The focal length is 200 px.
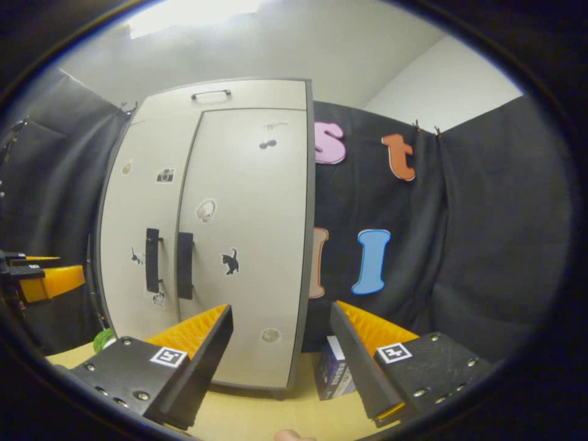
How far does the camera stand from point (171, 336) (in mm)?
80

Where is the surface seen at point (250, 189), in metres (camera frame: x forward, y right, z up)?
(0.368, -0.083, 0.068)

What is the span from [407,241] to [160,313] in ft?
2.893

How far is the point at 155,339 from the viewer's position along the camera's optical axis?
71mm

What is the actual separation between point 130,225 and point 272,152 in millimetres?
372

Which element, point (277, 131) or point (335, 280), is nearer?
point (277, 131)

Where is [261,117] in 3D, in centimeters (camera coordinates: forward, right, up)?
(39.1, -7.1, 27.0)

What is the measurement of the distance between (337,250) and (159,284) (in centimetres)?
59.1

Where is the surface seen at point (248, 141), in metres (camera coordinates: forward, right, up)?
(0.380, -0.093, 0.192)

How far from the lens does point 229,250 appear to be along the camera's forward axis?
35.2 centimetres

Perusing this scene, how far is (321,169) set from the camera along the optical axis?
719mm

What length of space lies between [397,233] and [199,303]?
2.435ft

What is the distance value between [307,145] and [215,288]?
383mm

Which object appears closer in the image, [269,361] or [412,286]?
[269,361]

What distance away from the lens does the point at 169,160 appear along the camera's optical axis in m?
0.360

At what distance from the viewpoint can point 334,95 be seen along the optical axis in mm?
1475

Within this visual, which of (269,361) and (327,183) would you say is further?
(327,183)

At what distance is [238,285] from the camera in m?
0.345

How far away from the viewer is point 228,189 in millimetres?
365

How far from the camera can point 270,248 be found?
35.8 centimetres

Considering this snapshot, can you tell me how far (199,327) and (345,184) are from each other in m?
0.715
